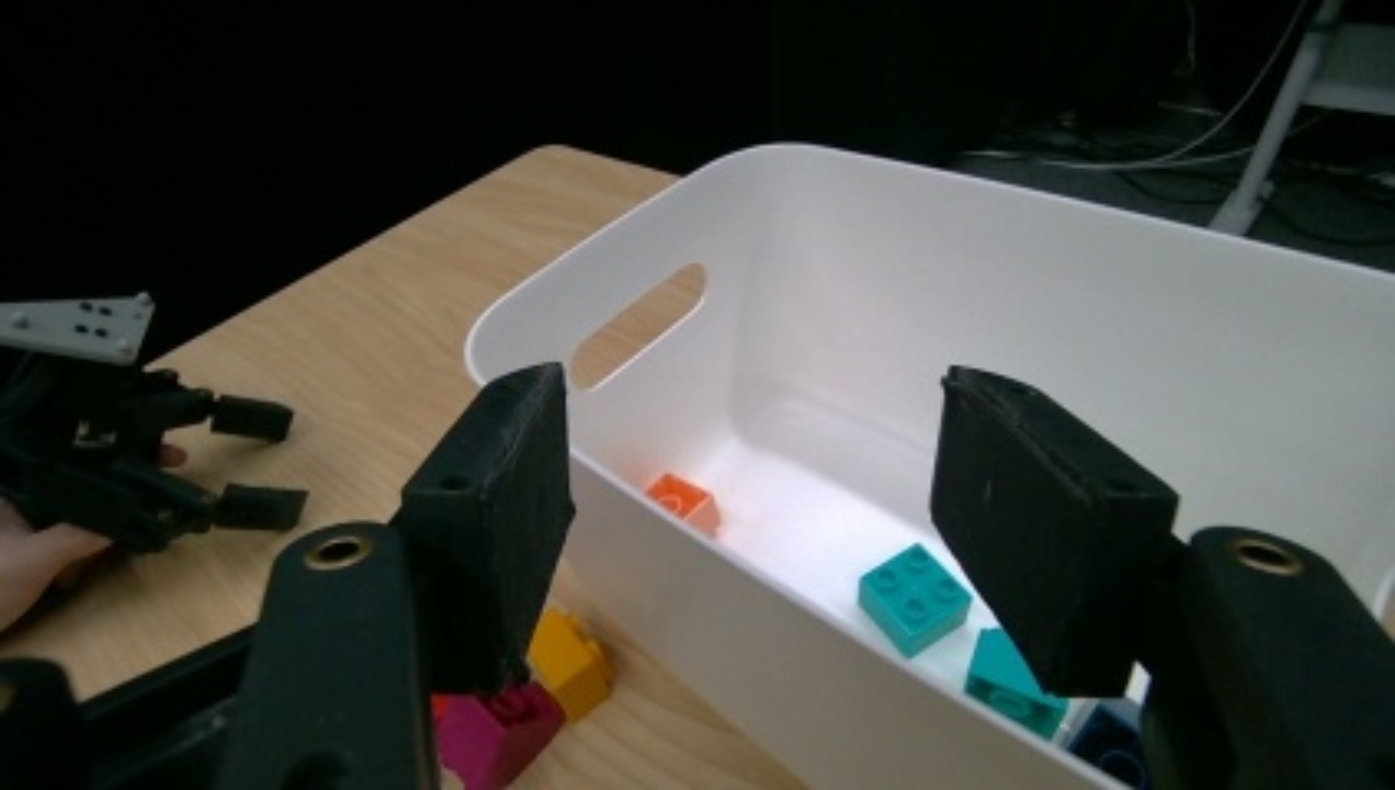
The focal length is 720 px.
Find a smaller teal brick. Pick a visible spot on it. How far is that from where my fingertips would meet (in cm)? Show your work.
Where the fingertips would meet: pixel (752, 436), depth ~ 11.2 cm
Smaller teal brick: pixel (913, 597), depth ~ 27.8 cm
Forward = object depth - fingertip depth = 27.8 - 11.2 = 16.6 cm
Right of the fingertips ~ 7.6 cm
Down from the fingertips ~ 7.3 cm
Distance = sqrt(forward**2 + right**2 + down**2) = sqrt(16.6**2 + 7.6**2 + 7.3**2) = 19.7 cm
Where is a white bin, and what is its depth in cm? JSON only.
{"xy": [893, 271], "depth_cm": 31.1}
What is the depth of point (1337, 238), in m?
1.54
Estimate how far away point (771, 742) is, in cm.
24.4
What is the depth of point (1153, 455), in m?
0.27
